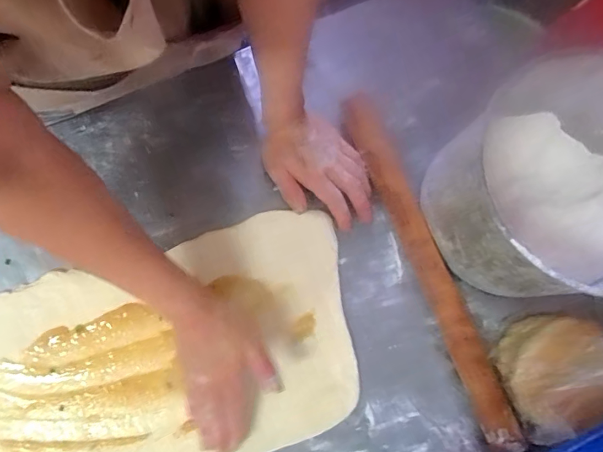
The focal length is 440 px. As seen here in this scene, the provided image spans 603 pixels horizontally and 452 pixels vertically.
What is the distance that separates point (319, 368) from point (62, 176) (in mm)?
325

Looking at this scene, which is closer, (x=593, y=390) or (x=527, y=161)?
(x=593, y=390)

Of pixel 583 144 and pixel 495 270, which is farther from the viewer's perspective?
pixel 583 144

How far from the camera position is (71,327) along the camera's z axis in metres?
0.445

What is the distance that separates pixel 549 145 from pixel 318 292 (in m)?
0.305

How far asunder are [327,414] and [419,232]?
217 millimetres

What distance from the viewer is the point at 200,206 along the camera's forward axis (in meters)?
0.511

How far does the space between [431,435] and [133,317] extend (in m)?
0.343

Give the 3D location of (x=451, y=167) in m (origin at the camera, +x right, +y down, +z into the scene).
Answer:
(0.139, -0.054, 0.446)

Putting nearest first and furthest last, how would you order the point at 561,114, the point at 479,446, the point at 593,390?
1. the point at 593,390
2. the point at 479,446
3. the point at 561,114

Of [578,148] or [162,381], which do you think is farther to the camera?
[578,148]

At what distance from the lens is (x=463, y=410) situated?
48.7 cm

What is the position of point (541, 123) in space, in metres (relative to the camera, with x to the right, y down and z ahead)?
(0.264, -0.114, 0.542)

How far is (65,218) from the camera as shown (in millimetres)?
311

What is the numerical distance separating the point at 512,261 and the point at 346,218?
168 millimetres

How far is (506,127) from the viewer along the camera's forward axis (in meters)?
0.545

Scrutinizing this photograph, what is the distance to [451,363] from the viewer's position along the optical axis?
0.496 metres

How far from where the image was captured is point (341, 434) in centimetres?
46.8

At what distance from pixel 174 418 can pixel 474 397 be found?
31.4 cm

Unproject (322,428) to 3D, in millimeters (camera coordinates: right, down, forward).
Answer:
(20, 213, 461)

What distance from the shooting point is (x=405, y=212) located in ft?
1.651

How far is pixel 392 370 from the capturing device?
1.621ft

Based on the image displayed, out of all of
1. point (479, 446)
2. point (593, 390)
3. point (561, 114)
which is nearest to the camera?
point (593, 390)
